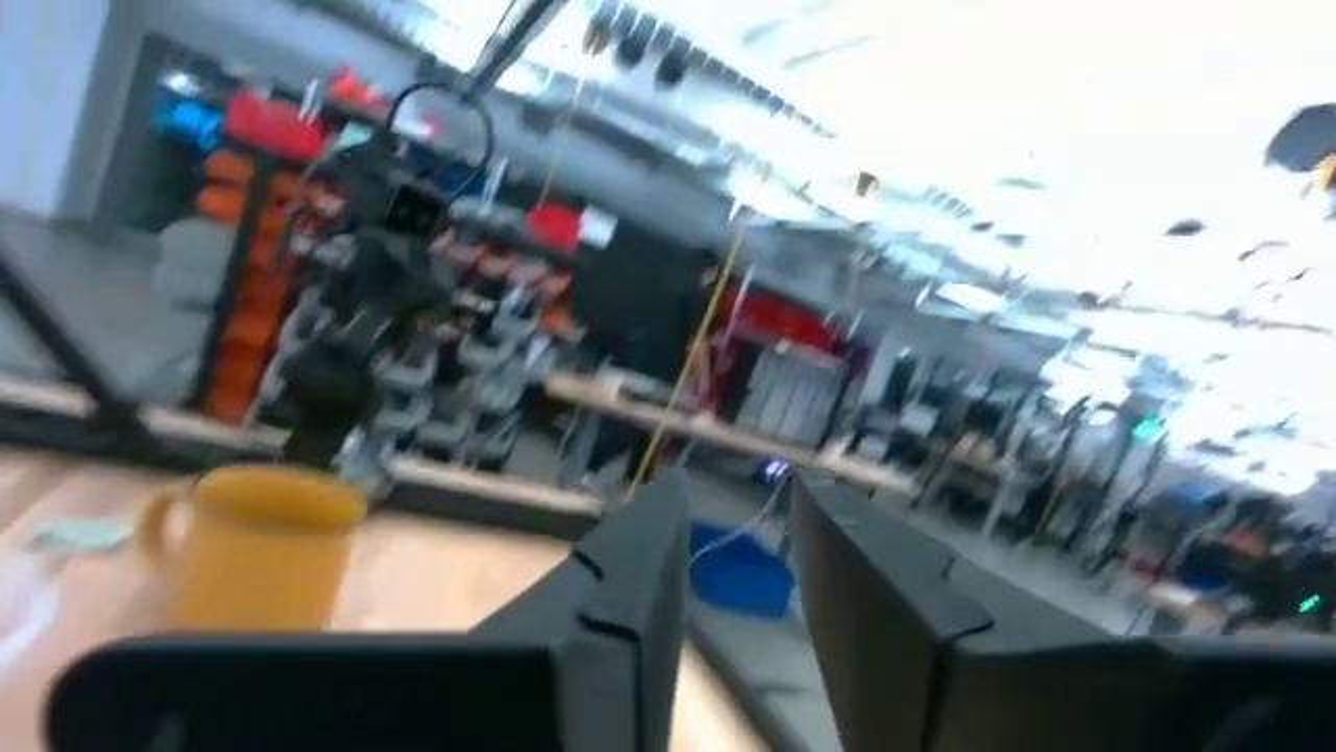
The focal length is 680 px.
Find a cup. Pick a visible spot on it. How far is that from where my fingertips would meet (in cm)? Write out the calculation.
Where the fingertips would meet: at (738, 499), depth ≈ 10.9 cm
Cup: at (253, 567), depth ≈ 41.7 cm
Forward = object depth − fingertip depth = 41.7 − 10.9 = 30.8 cm
Right of the fingertips ≈ -27.0 cm
Down from the fingertips ≈ 9.5 cm
Distance = √(forward² + right² + down²) = √(30.8² + (-27.0)² + 9.5²) = 42.0 cm
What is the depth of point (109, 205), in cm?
424.2
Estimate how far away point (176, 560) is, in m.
0.441
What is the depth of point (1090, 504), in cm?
504.5
